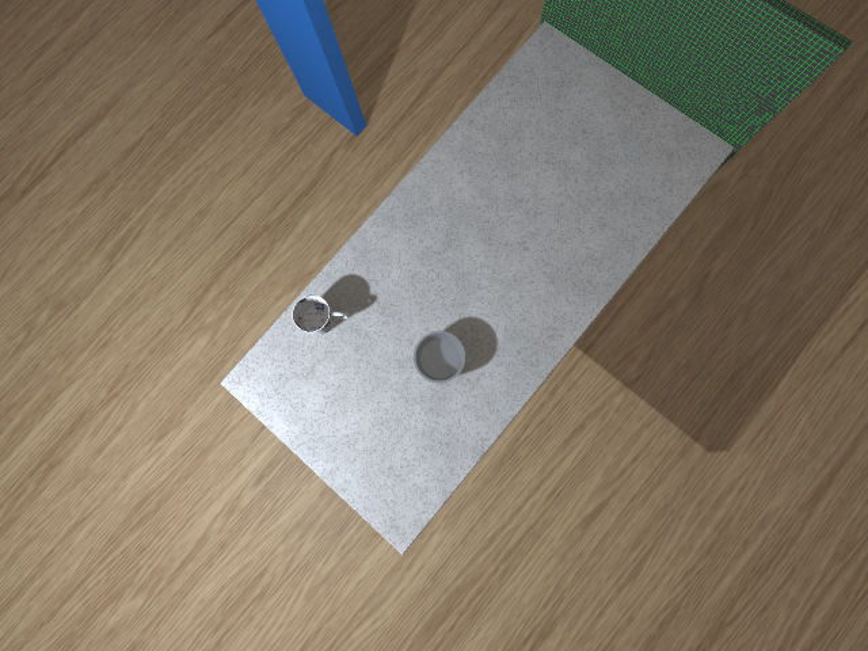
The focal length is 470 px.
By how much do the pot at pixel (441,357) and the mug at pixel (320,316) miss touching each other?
162 millimetres

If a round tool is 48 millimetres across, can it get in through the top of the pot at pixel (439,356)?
yes

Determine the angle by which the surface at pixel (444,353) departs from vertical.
90 deg

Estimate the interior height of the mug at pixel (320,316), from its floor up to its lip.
56 millimetres

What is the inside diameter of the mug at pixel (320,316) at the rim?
78 millimetres

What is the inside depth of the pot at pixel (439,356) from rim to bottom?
37 millimetres

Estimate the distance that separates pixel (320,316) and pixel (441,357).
286 millimetres

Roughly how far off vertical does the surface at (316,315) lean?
90 deg

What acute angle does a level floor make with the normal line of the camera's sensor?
80 deg

